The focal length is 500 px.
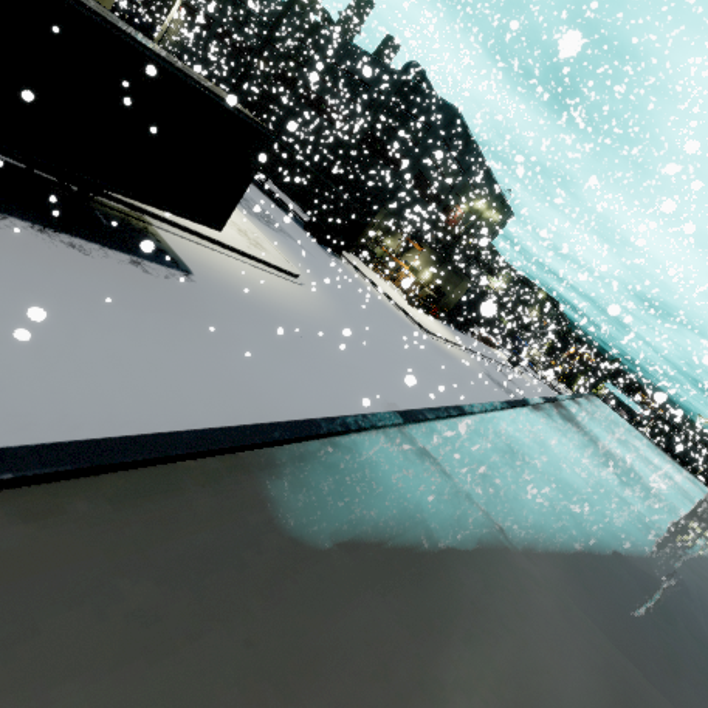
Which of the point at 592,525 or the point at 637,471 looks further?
the point at 637,471

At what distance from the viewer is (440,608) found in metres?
1.07

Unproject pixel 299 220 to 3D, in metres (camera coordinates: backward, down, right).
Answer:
(-41.20, -11.06, -4.44)

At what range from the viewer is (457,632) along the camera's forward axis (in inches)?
40.9

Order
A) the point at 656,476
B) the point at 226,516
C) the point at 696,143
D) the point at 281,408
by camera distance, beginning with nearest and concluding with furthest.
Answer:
the point at 226,516, the point at 696,143, the point at 656,476, the point at 281,408

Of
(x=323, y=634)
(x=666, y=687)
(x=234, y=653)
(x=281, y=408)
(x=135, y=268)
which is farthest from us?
(x=135, y=268)

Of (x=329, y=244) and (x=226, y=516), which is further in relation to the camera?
(x=329, y=244)

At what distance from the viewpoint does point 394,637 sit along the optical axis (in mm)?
917

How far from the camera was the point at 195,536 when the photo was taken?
0.83 m

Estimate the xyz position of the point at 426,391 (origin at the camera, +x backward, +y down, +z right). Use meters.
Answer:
(-20.71, 1.55, 3.08)

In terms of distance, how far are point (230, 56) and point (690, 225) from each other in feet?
197

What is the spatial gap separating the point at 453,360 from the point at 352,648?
110 feet

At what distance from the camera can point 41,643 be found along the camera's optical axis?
576 millimetres

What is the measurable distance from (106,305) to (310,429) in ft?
29.7

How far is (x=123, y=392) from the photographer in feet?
24.2

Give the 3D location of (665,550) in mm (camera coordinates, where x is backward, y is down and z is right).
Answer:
(-2689, 1086, 1723)

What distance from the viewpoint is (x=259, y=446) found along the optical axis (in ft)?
3.71

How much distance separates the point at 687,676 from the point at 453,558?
3.26ft

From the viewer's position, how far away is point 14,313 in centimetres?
726

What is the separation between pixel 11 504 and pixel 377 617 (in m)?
0.64

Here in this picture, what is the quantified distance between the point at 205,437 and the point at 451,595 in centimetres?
66

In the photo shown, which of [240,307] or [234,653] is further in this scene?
[240,307]

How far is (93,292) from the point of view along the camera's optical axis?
926cm
